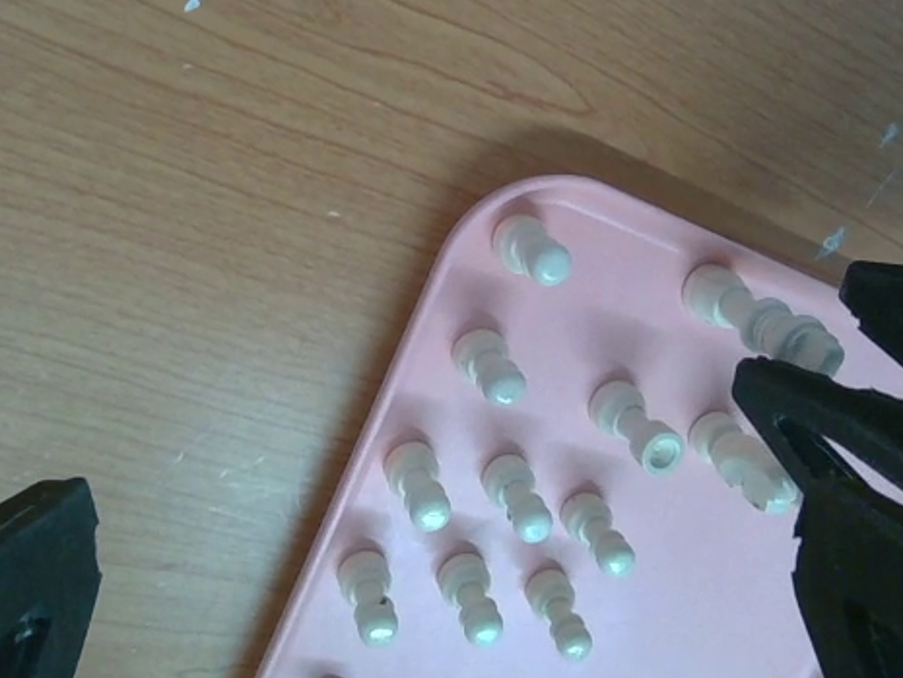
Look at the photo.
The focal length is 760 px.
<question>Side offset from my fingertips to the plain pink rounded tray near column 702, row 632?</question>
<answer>Roughly 9 cm right.</answer>
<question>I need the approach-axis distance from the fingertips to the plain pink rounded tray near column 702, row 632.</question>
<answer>The plain pink rounded tray near column 702, row 632: 12 cm.</answer>
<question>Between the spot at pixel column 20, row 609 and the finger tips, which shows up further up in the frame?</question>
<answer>The finger tips are further up in the frame.</answer>
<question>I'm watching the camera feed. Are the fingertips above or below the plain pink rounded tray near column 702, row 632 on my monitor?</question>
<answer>In the photo, the fingertips are above the plain pink rounded tray near column 702, row 632.</answer>
